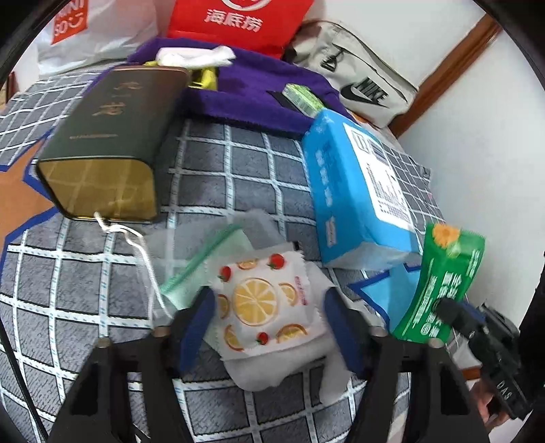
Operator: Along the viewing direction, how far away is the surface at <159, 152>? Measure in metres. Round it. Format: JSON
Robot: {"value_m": 0.09}
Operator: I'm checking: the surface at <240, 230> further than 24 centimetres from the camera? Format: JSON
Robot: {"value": false}
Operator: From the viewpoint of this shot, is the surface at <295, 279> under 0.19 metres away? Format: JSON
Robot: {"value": true}
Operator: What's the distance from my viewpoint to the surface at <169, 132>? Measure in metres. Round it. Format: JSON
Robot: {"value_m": 0.11}
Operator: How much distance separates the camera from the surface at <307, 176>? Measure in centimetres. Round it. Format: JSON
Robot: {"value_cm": 21}
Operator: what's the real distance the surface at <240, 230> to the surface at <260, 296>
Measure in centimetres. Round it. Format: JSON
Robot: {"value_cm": 5}
